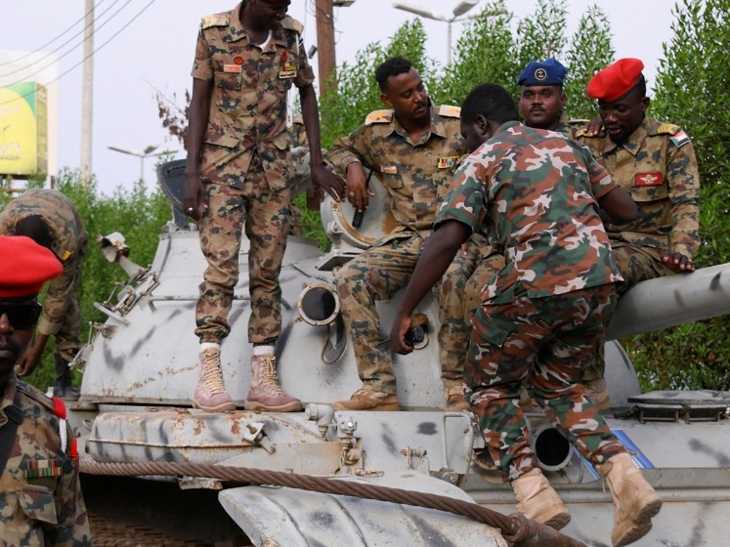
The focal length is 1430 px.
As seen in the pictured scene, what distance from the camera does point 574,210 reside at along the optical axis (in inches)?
223

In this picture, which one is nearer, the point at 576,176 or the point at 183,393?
the point at 576,176

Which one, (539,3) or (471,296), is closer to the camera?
(471,296)

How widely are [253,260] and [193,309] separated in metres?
0.83

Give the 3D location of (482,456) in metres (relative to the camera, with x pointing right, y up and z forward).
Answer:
(0.48, -0.75, 5.84)

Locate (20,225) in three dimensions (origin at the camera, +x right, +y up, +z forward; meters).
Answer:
(-1.88, 0.26, 7.75)

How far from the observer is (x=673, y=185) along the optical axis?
22.6 feet

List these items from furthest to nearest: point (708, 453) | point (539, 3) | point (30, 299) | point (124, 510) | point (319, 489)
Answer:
point (539, 3), point (124, 510), point (708, 453), point (319, 489), point (30, 299)

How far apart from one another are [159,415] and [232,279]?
75 centimetres

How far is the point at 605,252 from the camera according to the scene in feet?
18.4

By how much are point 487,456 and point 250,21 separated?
2467 mm

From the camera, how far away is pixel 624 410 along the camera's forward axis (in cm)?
665

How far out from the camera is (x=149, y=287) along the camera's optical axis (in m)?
7.83

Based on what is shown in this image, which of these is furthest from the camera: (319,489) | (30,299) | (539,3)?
(539,3)

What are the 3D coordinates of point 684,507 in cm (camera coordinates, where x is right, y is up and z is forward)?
(136, -100, 608)

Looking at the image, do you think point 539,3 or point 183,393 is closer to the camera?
point 183,393

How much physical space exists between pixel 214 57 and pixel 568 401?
2511 mm

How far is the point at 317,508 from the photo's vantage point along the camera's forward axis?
526 cm

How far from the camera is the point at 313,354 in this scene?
675 cm

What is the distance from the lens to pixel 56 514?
3688 mm

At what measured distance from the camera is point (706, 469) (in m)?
6.18

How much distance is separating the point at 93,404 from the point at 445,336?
2271 millimetres

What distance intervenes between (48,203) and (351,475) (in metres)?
3.80
